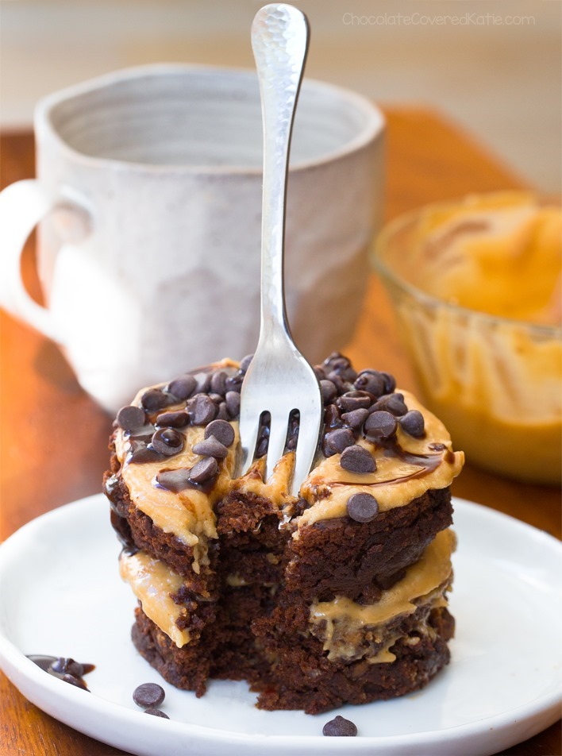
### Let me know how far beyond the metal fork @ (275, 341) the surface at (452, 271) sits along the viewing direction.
around 0.141 m

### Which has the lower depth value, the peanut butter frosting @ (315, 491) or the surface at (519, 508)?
the peanut butter frosting @ (315, 491)

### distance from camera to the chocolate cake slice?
around 0.362 m

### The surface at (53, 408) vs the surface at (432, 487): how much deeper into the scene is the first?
around 0.142 m

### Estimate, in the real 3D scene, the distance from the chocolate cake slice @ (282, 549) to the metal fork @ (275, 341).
around 0.051 m

